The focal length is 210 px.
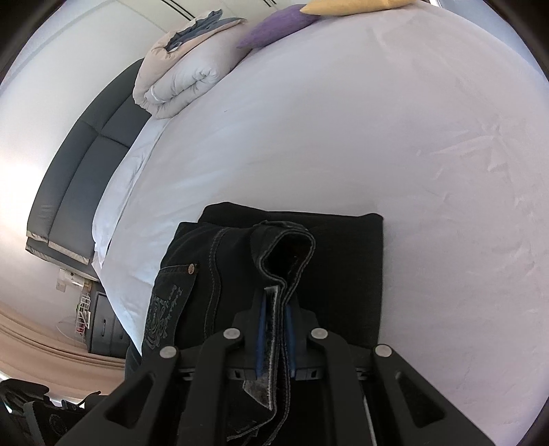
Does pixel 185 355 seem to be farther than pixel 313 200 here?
No

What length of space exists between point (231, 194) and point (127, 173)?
1.047 metres

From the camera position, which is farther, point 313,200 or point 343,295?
point 313,200

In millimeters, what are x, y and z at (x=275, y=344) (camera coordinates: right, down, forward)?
(0, 51, 89)

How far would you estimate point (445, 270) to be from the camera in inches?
3.85

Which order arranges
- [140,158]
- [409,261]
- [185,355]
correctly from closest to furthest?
[185,355]
[409,261]
[140,158]

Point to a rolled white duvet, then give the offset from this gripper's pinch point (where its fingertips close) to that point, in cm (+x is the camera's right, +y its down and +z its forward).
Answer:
(178,75), offset (-42.0, -74.1, 52.7)

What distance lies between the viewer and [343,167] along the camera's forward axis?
0.172 m

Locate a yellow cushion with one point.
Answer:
(349, 7)

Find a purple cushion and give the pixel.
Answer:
(278, 24)

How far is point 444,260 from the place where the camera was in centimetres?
10.1

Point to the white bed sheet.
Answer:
(343, 137)

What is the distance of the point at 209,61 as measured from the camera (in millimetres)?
620

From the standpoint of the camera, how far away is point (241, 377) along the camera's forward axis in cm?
6.5

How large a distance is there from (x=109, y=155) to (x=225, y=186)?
142.9cm

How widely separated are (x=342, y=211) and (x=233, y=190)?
0.500ft

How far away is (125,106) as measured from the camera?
3.375ft

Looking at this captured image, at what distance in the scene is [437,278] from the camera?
100 millimetres

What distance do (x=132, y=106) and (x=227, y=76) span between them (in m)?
0.987

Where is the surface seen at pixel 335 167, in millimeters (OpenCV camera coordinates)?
(56, -61, 177)

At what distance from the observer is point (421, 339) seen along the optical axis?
0.092 meters
